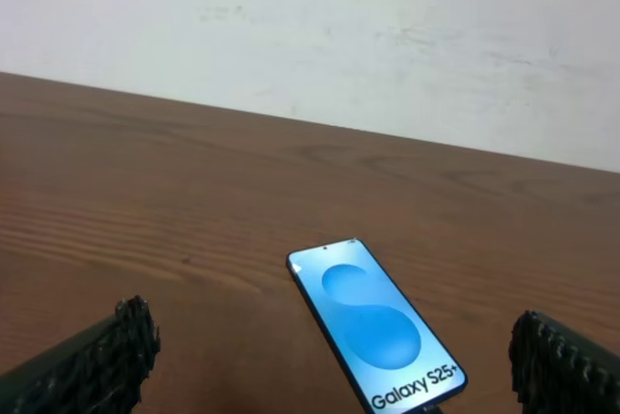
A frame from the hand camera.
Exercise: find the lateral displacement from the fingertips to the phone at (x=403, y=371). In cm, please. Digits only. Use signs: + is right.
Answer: +4.7
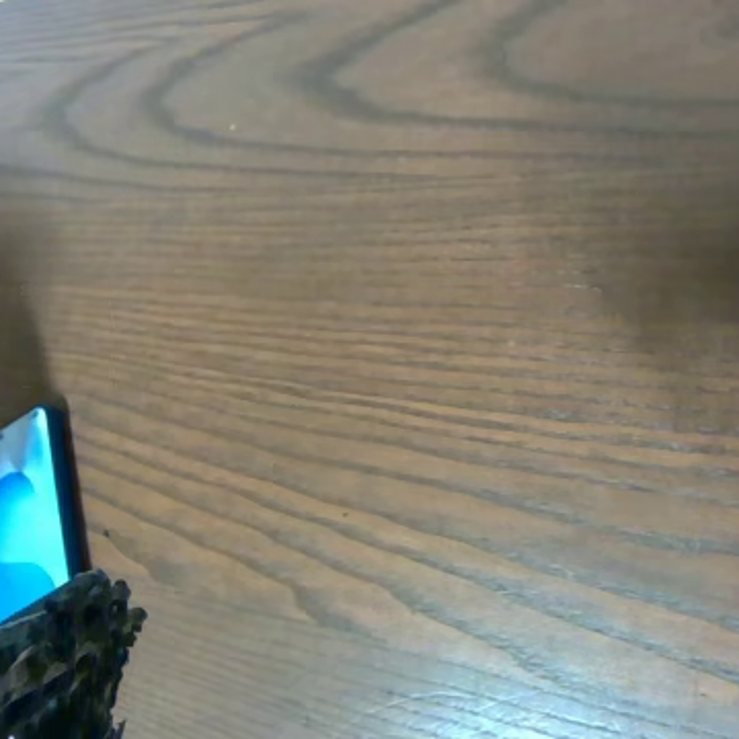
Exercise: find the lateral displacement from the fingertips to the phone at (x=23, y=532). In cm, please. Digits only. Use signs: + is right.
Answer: -20.5
